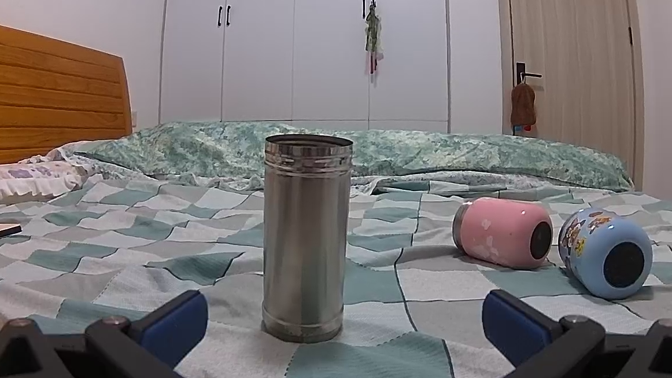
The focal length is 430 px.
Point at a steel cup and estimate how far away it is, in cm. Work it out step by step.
Pixel: (304, 238)
Edges: (263, 236), (346, 240)
Span in pixels = sqrt((346 - 263)^2 + (240 - 236)^2) = 83 px
Actual span: about 5.9 cm
Distance from the camera = focal length * actual span / span in pixels = 430 * 5.9 / 83 = 30.6 cm
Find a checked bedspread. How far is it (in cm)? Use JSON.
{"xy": [366, 369], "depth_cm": 25.6}
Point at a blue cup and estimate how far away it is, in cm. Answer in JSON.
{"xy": [606, 251], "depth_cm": 35.5}
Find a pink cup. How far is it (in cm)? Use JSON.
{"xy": [502, 232], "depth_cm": 49.2}
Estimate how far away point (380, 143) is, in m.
1.248
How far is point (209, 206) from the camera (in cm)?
94.2
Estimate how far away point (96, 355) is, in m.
0.080
